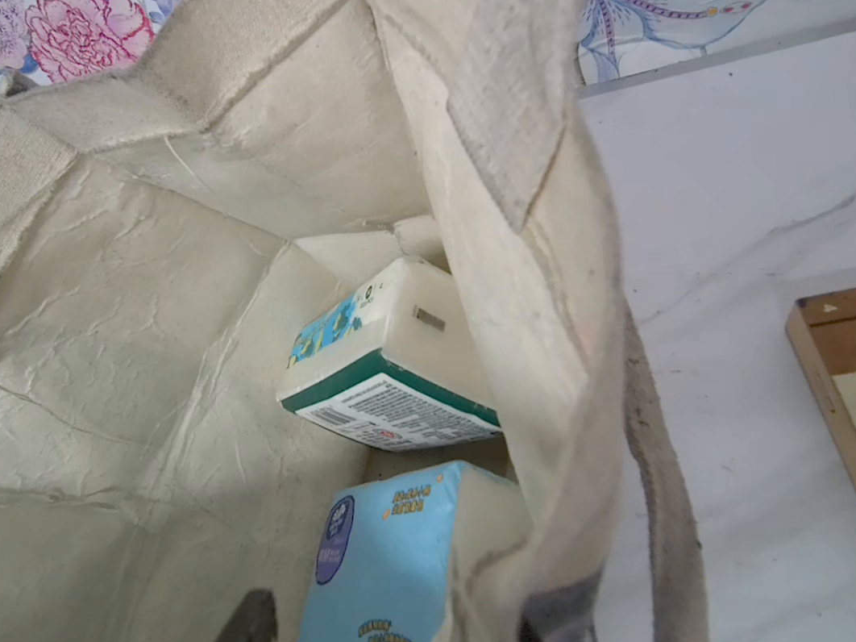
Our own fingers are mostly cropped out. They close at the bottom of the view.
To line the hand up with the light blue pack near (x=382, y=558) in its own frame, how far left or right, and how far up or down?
Right by 0.003 m and down by 0.112 m.

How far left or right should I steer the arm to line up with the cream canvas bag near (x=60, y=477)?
Left by 0.156 m.

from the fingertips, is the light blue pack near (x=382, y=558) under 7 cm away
No.

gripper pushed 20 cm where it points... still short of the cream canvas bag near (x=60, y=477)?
No.

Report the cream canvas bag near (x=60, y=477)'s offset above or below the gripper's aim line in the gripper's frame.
Down by 0.098 m.

